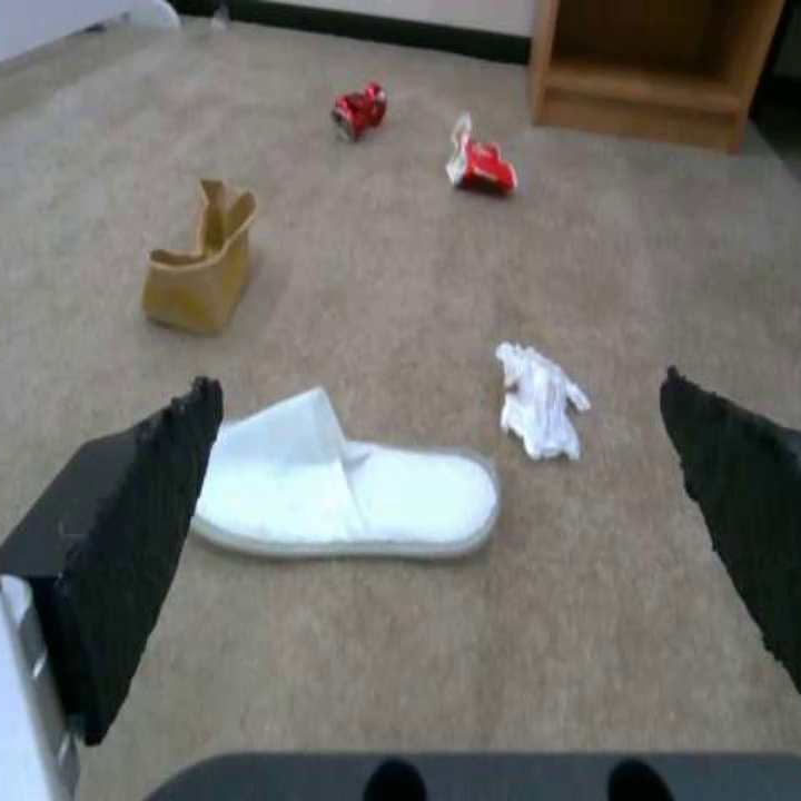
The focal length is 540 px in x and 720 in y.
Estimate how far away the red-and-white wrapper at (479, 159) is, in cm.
84.3
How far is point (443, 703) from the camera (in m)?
0.365
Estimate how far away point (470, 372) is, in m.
0.591
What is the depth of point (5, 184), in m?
0.797
